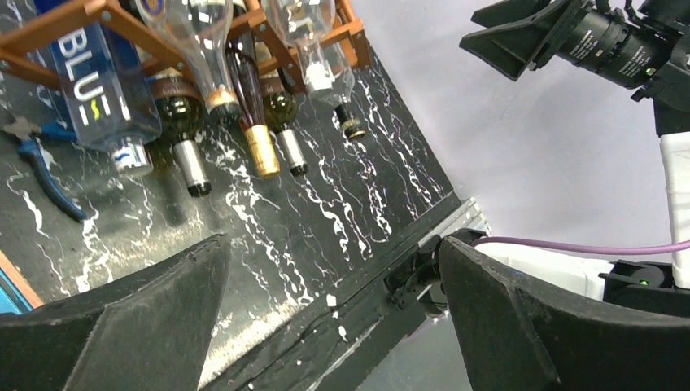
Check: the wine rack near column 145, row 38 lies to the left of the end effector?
Yes

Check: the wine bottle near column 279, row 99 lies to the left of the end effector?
Yes

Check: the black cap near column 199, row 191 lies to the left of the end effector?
Yes

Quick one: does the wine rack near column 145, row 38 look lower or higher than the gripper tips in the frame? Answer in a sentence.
The wine rack near column 145, row 38 is higher in the frame.

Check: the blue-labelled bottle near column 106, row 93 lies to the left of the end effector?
Yes

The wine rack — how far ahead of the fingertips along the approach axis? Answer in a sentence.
Along the gripper's pointing direction, the wine rack lies ahead of the fingertips by 25.5 centimetres.

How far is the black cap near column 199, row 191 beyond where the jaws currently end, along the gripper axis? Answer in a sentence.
The forward distance from the fingertips along the gripper's pointing direction to the black cap near column 199, row 191 is 20.6 centimetres.

